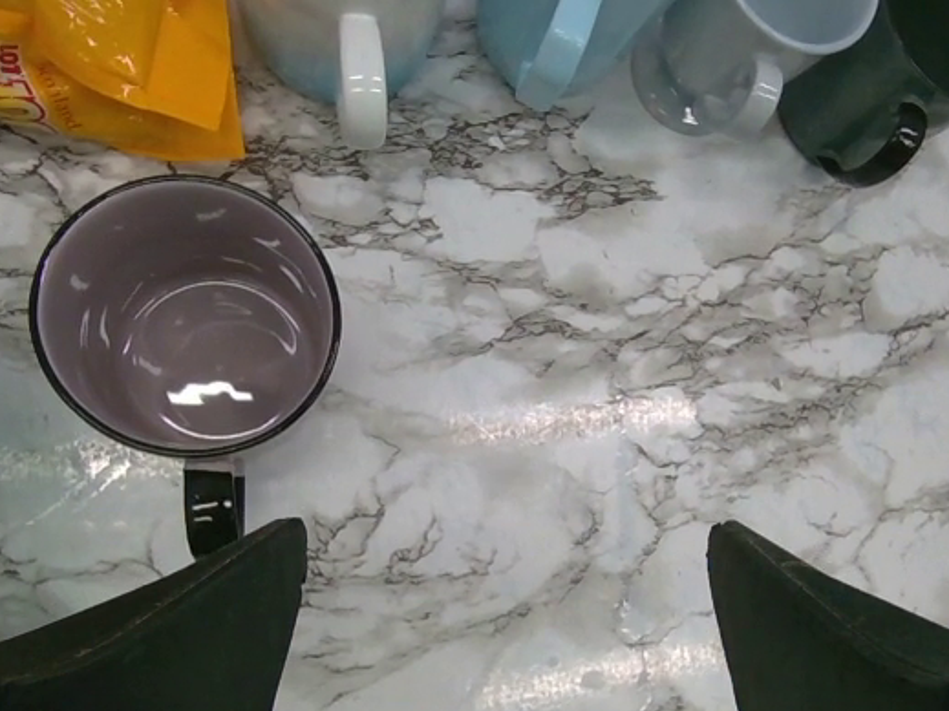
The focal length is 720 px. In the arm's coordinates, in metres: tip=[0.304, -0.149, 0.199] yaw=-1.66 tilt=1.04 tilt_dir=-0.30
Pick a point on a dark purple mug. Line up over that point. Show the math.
Dark purple mug: at (187, 324)
Where the gripper would land: (389, 541)
Offset right in the picture ≈ -0.086 m
Offset up in the picture ≈ 0.091 m
Picture right, in the arm's axes = (cos(yaw), sin(yaw)) = (cos(-1.66), sin(-1.66)) = (-0.089, -0.996)
Picture up, in the arm's axes = (-sin(yaw), cos(yaw)) = (0.996, -0.089)
Move = offset right * picture right + offset up * picture up = -0.086 * (-0.089, -0.996) + 0.091 * (0.996, -0.089) = (0.098, 0.078) m
Target = tip + move = (0.304, -0.149) + (0.098, 0.078) = (0.402, -0.071) m
Length of the move = sqrt(0.098^2 + 0.078^2) = 0.125 m
Lined up before the move (within 0.02 m)? 0.125 >= 0.02, so no
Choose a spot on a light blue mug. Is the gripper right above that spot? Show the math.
Light blue mug: at (553, 46)
Where the gripper would land: (389, 541)
Offset right in the picture ≈ 0.041 m
Offset up in the picture ≈ 0.177 m
Picture right, in the arm's axes = (cos(yaw), sin(yaw)) = (cos(-1.66), sin(-1.66)) = (-0.089, -0.996)
Picture up, in the arm's axes = (-sin(yaw), cos(yaw)) = (0.996, -0.089)
Move = offset right * picture right + offset up * picture up = 0.041 * (-0.089, -0.996) + 0.177 * (0.996, -0.089) = (0.173, -0.057) m
Target = tip + move = (0.304, -0.149) + (0.173, -0.057) = (0.477, -0.206) m
Length of the move = sqrt(0.173^2 + (-0.057)^2) = 0.182 m
Lined up (within 0.02 m)? 0.182 >= 0.02, so no
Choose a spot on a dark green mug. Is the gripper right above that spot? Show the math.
Dark green mug: at (935, 59)
Where the gripper would land: (389, 541)
Offset right in the picture ≈ 0.276 m
Offset up in the picture ≈ 0.255 m
Picture right, in the arm's axes = (cos(yaw), sin(yaw)) = (cos(-1.66), sin(-1.66)) = (-0.089, -0.996)
Picture up, in the arm's axes = (-sin(yaw), cos(yaw)) = (0.996, -0.089)
Move = offset right * picture right + offset up * picture up = 0.276 * (-0.089, -0.996) + 0.255 * (0.996, -0.089) = (0.229, -0.298) m
Target = tip + move = (0.304, -0.149) + (0.229, -0.298) = (0.533, -0.447) m
Length of the move = sqrt(0.229^2 + (-0.298)^2) = 0.376 m
Lined up (within 0.02 m)? 0.376 >= 0.02, so no
